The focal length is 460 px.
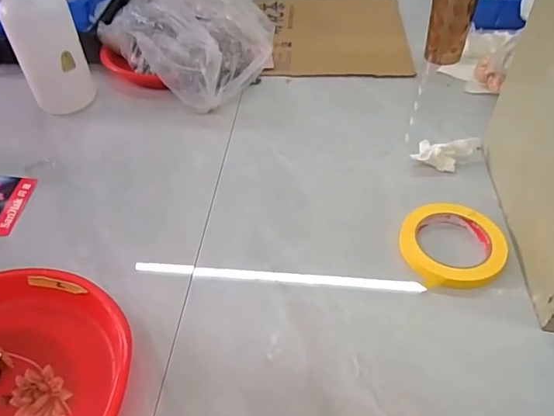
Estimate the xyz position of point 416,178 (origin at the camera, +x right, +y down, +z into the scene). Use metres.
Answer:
(0.178, -0.038, 0.598)

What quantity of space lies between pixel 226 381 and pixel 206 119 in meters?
0.42

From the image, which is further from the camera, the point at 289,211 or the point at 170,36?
the point at 170,36

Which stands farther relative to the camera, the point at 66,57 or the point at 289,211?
the point at 66,57

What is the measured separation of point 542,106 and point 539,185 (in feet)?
0.27

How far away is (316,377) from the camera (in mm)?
420

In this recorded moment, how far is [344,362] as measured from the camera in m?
0.43

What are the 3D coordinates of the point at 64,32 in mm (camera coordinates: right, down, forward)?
(-305, -252, 650)

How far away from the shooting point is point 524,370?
0.42 meters

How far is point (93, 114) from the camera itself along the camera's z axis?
74.2cm

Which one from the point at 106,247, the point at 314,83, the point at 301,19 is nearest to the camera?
the point at 106,247

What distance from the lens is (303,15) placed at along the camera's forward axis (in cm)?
92.9

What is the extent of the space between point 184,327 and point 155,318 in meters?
0.03

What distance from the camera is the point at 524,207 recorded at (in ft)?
1.68

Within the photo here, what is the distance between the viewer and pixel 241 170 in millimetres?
625

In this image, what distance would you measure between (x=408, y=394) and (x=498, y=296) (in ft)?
0.47

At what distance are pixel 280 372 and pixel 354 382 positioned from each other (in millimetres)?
68

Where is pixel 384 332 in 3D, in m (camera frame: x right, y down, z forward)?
(0.105, 0.122, 0.454)

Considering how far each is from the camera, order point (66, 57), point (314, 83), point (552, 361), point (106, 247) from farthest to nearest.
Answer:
point (314, 83) > point (66, 57) > point (106, 247) > point (552, 361)

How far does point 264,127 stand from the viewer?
0.70 m

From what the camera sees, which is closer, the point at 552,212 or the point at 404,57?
the point at 552,212

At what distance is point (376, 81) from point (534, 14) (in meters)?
0.29

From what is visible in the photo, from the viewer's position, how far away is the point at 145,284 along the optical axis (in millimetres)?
492
